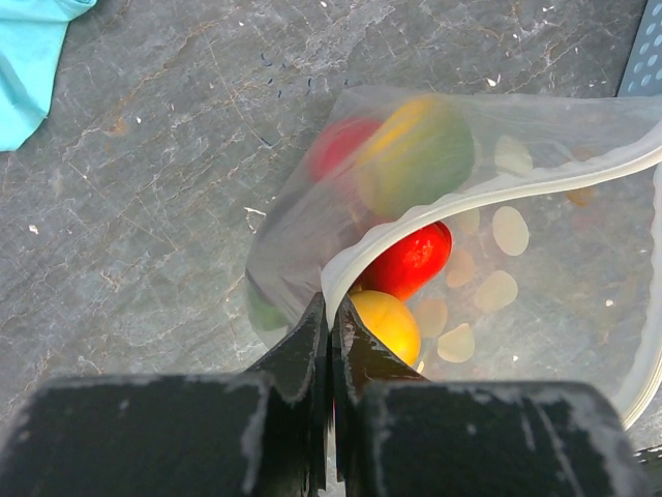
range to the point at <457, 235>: 14.2 inches.
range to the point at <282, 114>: 13.9 inches.
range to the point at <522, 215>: 14.1 inches.
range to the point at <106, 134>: 14.1 inches.
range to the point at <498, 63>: 13.5 inches.
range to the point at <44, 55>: 13.6 inches.
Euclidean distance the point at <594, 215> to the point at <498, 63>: 6.2 inches.
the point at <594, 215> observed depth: 14.0 inches.
